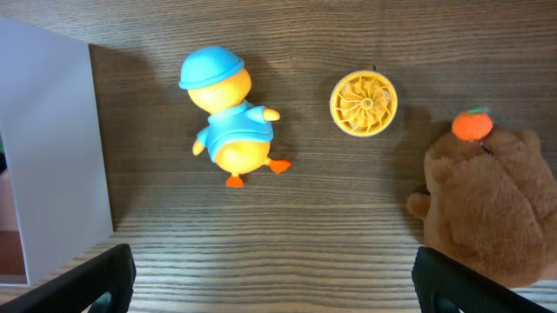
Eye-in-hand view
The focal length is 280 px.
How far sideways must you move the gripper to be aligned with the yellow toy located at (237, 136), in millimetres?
Left: 30 mm.
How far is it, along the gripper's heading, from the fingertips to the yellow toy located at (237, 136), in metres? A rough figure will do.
About 0.13 m.
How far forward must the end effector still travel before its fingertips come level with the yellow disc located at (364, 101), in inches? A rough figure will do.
About 6 in.
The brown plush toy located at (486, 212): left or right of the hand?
Right.
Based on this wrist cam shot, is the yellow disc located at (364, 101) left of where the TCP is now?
No.
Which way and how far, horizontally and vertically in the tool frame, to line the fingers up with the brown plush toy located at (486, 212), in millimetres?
Right: 132 mm, then down: 35 mm.
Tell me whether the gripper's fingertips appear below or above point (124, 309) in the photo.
Above.
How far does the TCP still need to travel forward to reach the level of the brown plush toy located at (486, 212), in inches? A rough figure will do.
About 3 in.
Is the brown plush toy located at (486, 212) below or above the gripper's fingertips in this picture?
Above.
